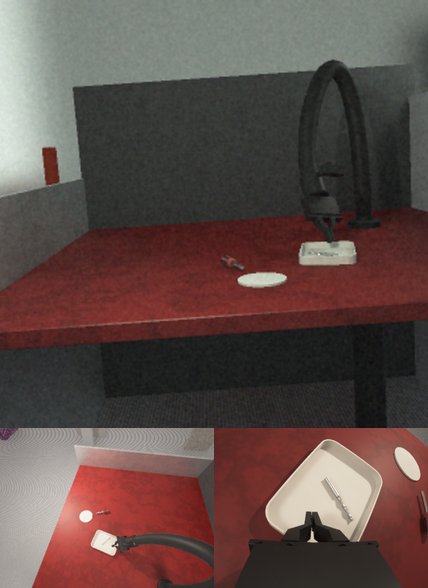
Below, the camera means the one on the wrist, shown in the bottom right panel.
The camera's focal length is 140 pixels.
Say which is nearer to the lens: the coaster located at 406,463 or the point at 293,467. The point at 293,467 is closer.
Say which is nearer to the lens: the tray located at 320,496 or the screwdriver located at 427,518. The tray is closer.
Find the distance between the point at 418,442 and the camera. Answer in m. It's roughly 0.350 metres from the lens.
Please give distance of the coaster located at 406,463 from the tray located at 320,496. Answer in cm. Approximately 23.7 centimetres.
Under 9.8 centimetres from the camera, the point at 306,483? no
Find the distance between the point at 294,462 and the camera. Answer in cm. I'd say 19.0 centimetres.
